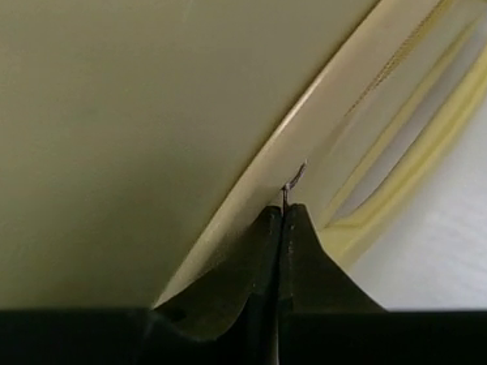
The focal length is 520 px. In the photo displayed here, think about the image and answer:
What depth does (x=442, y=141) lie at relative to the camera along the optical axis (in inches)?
9.91

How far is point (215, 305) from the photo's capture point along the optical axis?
80 mm

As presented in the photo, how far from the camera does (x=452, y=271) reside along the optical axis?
23.4 cm

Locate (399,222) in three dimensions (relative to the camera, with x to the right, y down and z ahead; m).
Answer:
(0.077, 0.019, 0.247)

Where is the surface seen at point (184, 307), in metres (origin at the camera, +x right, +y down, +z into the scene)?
(-0.009, 0.019, 0.081)

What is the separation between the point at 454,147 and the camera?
0.824 ft

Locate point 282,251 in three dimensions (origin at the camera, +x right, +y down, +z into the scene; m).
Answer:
(0.008, 0.014, 0.107)

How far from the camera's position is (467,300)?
228 millimetres

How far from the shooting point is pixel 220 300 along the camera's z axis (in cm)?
8.3

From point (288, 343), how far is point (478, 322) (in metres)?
0.012

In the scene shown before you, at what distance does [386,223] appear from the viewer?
0.811ft

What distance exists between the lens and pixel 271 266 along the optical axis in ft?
0.325

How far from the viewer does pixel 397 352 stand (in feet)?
0.104

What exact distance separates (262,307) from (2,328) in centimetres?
5.0

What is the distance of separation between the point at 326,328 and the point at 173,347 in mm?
13
